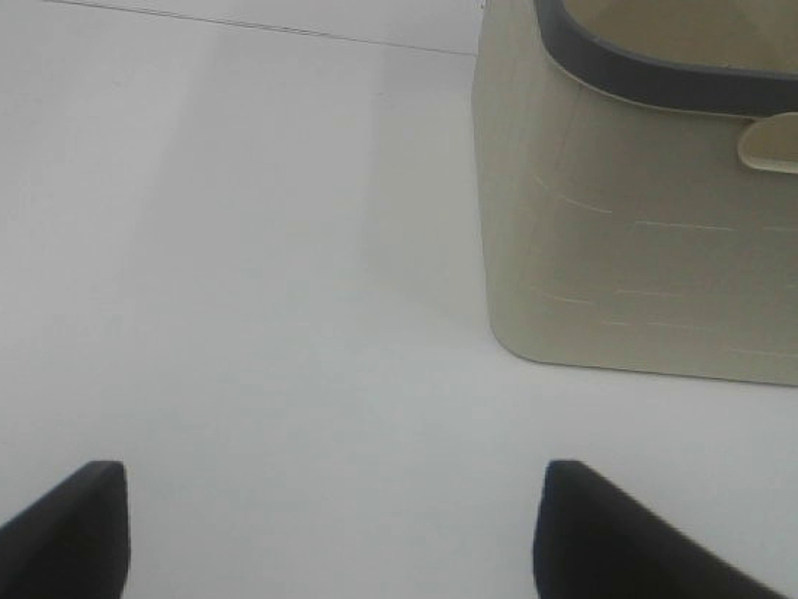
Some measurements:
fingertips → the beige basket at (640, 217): 11 inches.
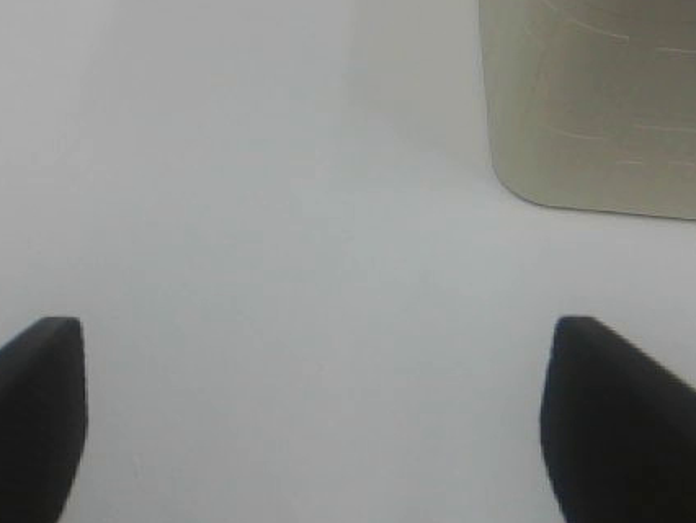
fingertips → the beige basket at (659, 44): 11 inches.
